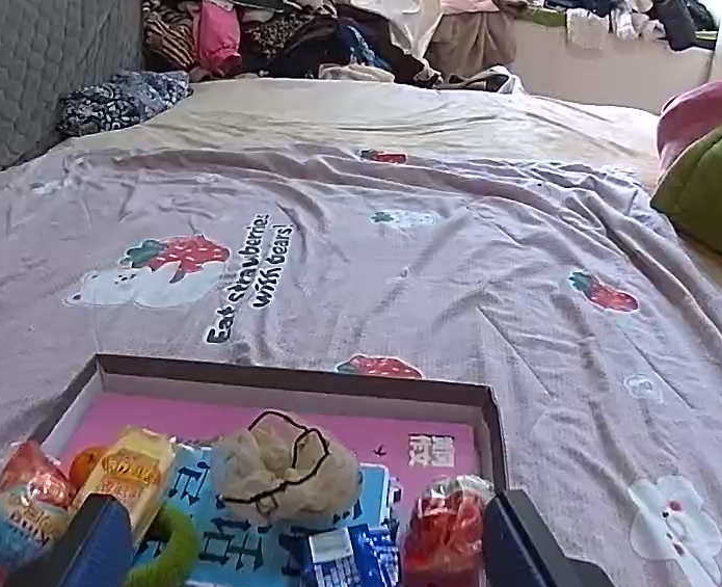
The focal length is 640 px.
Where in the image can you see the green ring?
(167,561)

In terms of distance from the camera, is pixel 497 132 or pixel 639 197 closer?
pixel 639 197

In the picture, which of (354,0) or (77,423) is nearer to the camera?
(77,423)

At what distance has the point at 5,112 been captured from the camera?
108.9 centimetres

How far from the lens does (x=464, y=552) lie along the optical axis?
0.29 m

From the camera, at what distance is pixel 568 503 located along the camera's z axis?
1.240ft

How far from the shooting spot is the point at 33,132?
3.878 ft

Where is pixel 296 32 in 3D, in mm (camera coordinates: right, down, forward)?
(-189, -816, 1870)

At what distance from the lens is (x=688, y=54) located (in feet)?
8.19

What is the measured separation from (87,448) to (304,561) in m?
0.16

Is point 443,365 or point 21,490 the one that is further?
point 443,365

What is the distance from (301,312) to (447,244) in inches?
8.01

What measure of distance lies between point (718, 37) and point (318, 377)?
9.594 feet

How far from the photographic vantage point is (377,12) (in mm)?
2177

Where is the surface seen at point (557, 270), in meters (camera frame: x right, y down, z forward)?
(0.206, -0.025, 0.648)

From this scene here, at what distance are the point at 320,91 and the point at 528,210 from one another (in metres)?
0.91

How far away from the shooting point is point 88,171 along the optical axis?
2.993ft

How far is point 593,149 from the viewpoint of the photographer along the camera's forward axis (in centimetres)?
117.5
